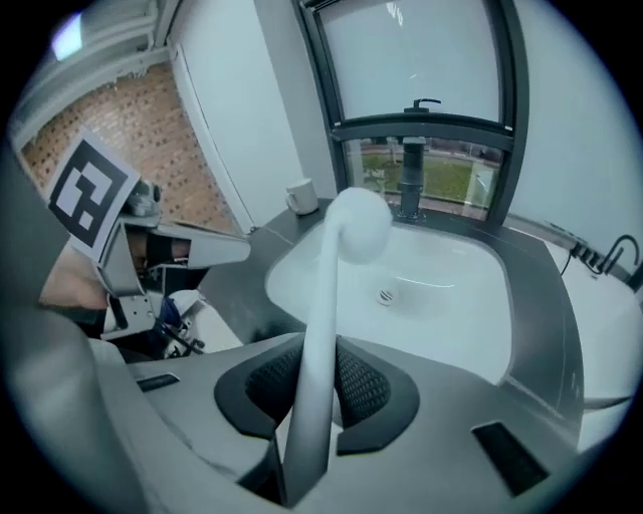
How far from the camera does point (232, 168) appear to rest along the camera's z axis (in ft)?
4.730

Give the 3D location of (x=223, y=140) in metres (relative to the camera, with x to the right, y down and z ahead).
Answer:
(-1.059, -1.295, 1.223)

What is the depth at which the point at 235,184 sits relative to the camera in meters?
1.630

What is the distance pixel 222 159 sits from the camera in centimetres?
148.6

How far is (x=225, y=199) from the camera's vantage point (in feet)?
7.657

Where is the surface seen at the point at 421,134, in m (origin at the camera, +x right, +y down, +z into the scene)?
(0.460, -0.581, 0.508)

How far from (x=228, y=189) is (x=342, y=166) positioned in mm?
1870

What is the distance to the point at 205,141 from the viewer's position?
4.929 feet

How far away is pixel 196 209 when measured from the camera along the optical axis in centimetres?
206.7

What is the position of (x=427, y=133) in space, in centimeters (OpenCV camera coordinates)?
(48.0, -57.6, 48.7)

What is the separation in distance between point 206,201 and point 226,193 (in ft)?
1.545

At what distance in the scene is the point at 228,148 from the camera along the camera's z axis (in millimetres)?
1247

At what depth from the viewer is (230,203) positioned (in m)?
2.244

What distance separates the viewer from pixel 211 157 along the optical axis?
1.673 meters
